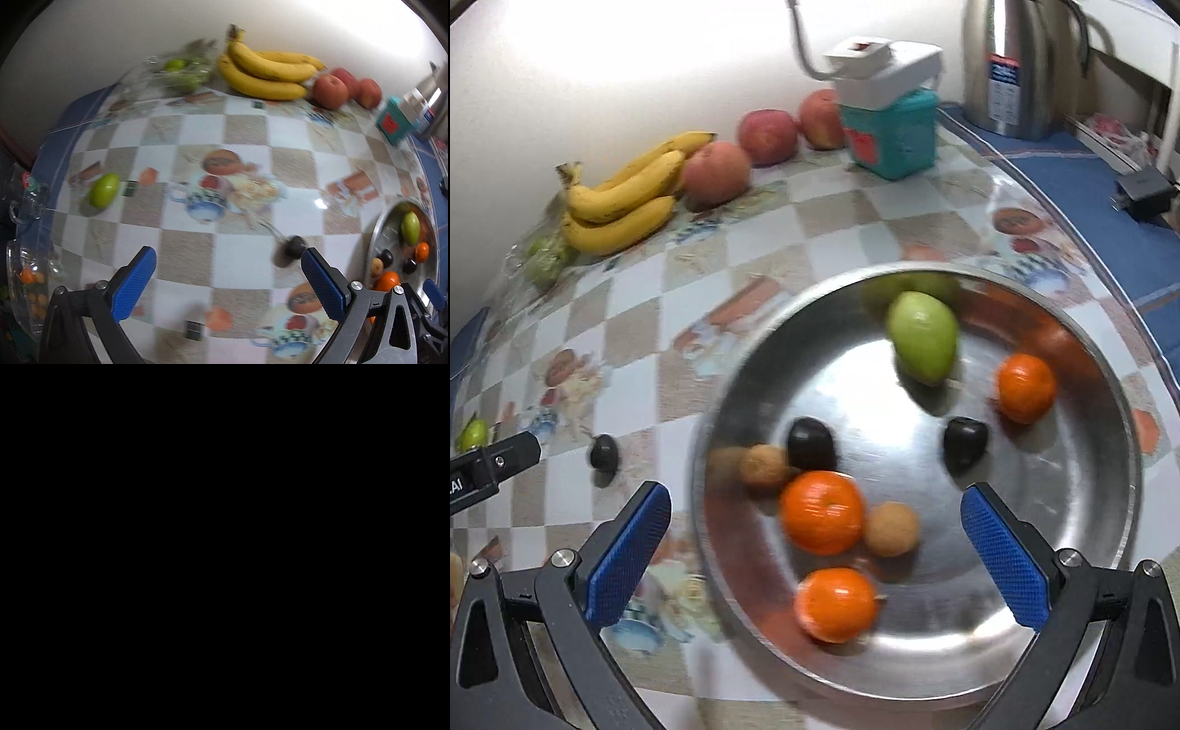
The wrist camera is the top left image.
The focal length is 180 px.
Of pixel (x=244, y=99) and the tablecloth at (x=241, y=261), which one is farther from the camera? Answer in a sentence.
Of the tablecloth at (x=241, y=261) and pixel (x=244, y=99), the more remote from the camera is pixel (x=244, y=99).

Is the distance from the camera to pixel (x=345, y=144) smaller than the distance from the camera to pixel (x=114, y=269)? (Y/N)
N

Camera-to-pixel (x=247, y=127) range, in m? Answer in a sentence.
The distance from the camera to pixel (x=247, y=127) comes out to 0.258 meters.

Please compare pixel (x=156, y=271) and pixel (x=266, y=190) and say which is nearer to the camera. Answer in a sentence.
In the depth comparison of pixel (x=156, y=271) and pixel (x=266, y=190), the closer one is pixel (x=156, y=271).

